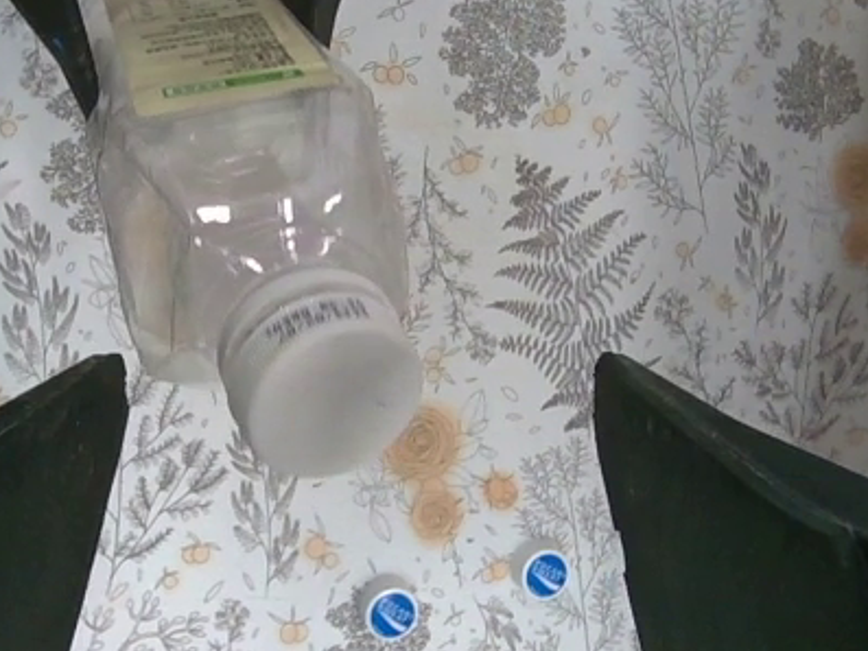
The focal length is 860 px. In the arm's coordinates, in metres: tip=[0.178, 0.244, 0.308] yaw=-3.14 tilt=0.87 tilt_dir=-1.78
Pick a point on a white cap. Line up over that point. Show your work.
White cap: pixel (318, 361)
Going straight down, the gripper lands at: (340, 361)
Offset right in the image: about -0.005 m
Offset up in the image: about 0.000 m
Image right, in the arm's axes = (cos(yaw), sin(yaw)) = (cos(-3.14), sin(-3.14)) = (-1.000, -0.002)
Image up, in the arm's axes = (-sin(yaw), cos(yaw)) = (0.002, -1.000)
Move = offset right * image right + offset up * image up = -0.005 * (-1.000, -0.002) + 0.000 * (0.002, -1.000) = (0.005, 0.000) m
Goal = tip + move = (0.178, 0.244) + (0.005, 0.000) = (0.183, 0.244) m
Distance to move = sqrt(0.005^2 + 0.000^2) = 0.005 m
Already lined up (within 0.02 m)? 0.005 < 0.02, so yes
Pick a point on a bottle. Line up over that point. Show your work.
Bottle: pixel (245, 193)
Going straight down, the gripper lands at: (340, 361)
Offset right in the image: about -0.015 m
Offset up in the image: about 0.033 m
Image right, in the arm's axes = (cos(yaw), sin(yaw)) = (cos(-3.14), sin(-3.14)) = (-1.000, -0.002)
Image up, in the arm's axes = (-sin(yaw), cos(yaw)) = (0.002, -1.000)
Move = offset right * image right + offset up * image up = -0.015 * (-1.000, -0.002) + 0.033 * (0.002, -1.000) = (0.015, -0.033) m
Goal = tip + move = (0.178, 0.244) + (0.015, -0.033) = (0.193, 0.211) m
Distance to move = sqrt(0.015^2 + (-0.033)^2) = 0.036 m
Already lined up (within 0.02 m)? 0.036 >= 0.02, so no
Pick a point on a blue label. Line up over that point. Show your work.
Blue label: pixel (547, 571)
Going straight down, the gripper lands at: (340, 361)
Offset right in the image: about 0.172 m
Offset up in the image: about -0.159 m
Image right, in the arm's axes = (cos(yaw), sin(yaw)) = (cos(-3.14), sin(-3.14)) = (-1.000, -0.002)
Image up, in the arm's axes = (-sin(yaw), cos(yaw)) = (0.002, -1.000)
Move = offset right * image right + offset up * image up = 0.172 * (-1.000, -0.002) + (-0.159) * (0.002, -1.000) = (-0.172, 0.159) m
Goal = tip + move = (0.178, 0.244) + (-0.172, 0.159) = (0.006, 0.403) m
Distance to move = sqrt((-0.172)^2 + 0.159^2) = 0.234 m
Already lined up (within 0.02 m)? 0.234 >= 0.02, so no
